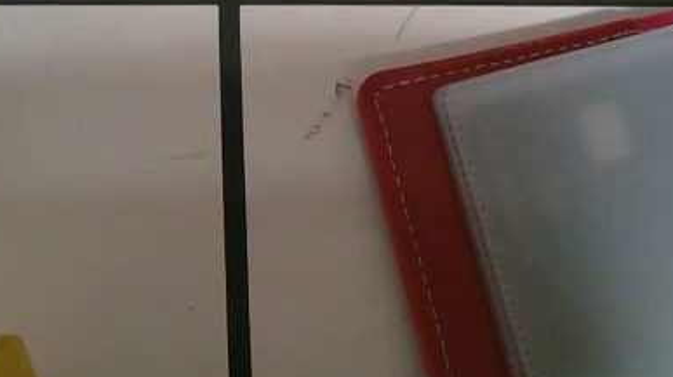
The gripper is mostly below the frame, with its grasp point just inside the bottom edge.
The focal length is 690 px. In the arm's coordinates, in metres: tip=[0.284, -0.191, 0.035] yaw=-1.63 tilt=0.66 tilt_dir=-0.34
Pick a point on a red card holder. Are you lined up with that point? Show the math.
Red card holder: at (440, 273)
Where the gripper would land, going straight down: (336, 341)
Error right in the picture ≈ 0.018 m
Error up in the picture ≈ 0.012 m
Picture right, in the arm's axes = (cos(yaw), sin(yaw)) = (cos(-1.63), sin(-1.63)) = (-0.059, -0.998)
Picture up, in the arm's axes = (-sin(yaw), cos(yaw)) = (0.998, -0.059)
Move = error right · picture right + error up · picture up = 0.018 · (-0.059, -0.998) + 0.012 · (0.998, -0.059) = (0.011, -0.019) m
New position = tip + move = (0.284, -0.191) + (0.011, -0.019) = (0.295, -0.210) m
Distance to move = √(0.011² + (-0.019)²) = 0.022 m
Lined up (within 0.02 m)? 0.022 ≥ 0.02, so no
